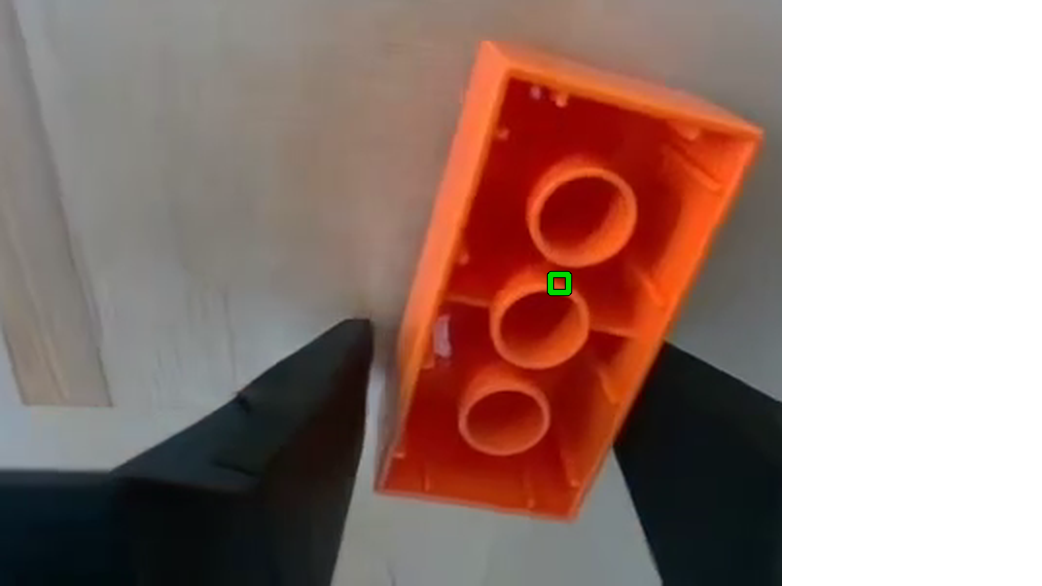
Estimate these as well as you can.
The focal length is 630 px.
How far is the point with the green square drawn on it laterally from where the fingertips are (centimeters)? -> 0.5cm to the right.
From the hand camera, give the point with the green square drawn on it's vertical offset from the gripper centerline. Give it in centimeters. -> 2.4cm up.
